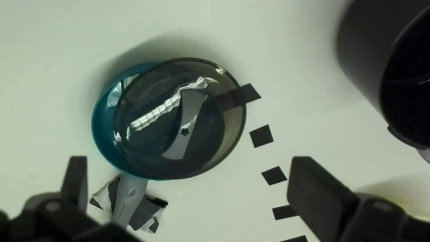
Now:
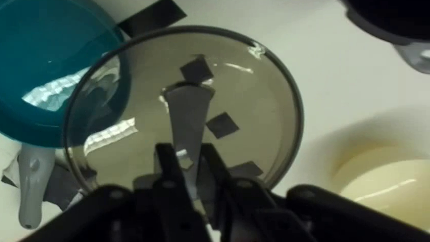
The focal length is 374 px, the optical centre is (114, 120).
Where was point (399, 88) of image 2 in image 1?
[411, 161]
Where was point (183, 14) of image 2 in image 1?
[259, 96]
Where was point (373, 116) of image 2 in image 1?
[389, 179]
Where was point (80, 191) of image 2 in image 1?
[154, 216]
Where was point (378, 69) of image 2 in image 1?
[397, 146]
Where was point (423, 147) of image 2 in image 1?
[425, 205]
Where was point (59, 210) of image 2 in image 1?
[129, 229]
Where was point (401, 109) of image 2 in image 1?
[411, 176]
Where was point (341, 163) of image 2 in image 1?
hidden
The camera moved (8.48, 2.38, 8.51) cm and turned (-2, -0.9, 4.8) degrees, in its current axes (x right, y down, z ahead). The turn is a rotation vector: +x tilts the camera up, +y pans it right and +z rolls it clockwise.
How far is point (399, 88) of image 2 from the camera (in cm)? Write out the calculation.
Same point in image 1: (411, 161)
Lens distortion: small
Corrected for the turn = (411, 161) rotated by (2, 0.9, -4.8) degrees = (422, 123)
Parallax in y = 123 - 88 = 35 px
Pixels from centre = 123 - 120 = 3 px
Depth = (focal length · move down - pixels from centre · move ahead) / parallax = (374 · 2.38 - 3 · 8.51) / 35 = (890.12 - 25.53) / 35 = 864.59 / 35 = 24.7 cm
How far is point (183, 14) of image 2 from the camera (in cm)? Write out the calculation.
Same point in image 1: (259, 96)
Lens distortion: small
Corrected for the turn = (259, 96) rotated by (2, 0.9, -4.8) degrees = (263, 70)
Parallax in x = 263 - 183 = 80 px
Pixels from centre = 263 - 114 = 149 px
Depth = (focal length · move right - pixels from centre · move ahead) / parallax = (374 · 8.48 - 149 · 8.51) / 80 = (3171.52 - 1267.99) / 80 = 1903.53 / 80 = 23.8 cm
